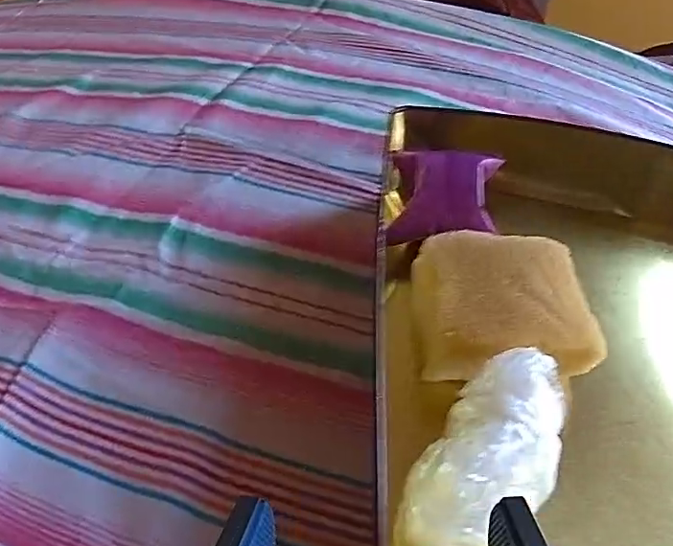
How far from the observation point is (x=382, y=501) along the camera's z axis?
0.14 m

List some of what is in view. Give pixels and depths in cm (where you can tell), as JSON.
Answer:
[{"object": "purple packet", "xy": [452, 192], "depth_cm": 25.9}, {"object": "folded yellow cloth", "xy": [504, 303], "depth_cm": 21.0}, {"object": "clear plastic bag", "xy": [483, 441]}, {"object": "striped tablecloth", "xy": [58, 220], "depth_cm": 29.5}]

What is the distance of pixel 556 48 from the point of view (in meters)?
0.47

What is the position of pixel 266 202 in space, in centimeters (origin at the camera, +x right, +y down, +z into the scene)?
(-3.7, -3.7, 30.7)

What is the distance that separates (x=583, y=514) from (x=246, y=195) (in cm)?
22.4

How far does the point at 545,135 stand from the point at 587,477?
17.6 centimetres

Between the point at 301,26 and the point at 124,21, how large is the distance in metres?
0.17

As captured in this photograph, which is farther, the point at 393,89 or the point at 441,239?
the point at 393,89

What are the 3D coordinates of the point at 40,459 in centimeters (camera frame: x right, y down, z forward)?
(-11.4, 6.7, 19.7)

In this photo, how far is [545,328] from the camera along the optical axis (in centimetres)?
20.5

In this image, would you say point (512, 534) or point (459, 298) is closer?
point (512, 534)

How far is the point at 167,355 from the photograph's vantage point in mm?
235

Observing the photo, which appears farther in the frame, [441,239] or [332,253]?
[332,253]

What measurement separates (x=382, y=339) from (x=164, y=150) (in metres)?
0.22

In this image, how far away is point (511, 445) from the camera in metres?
0.17

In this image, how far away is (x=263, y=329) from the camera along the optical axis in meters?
0.25

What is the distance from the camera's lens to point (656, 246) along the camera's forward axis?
300 millimetres

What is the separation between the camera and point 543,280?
219 mm
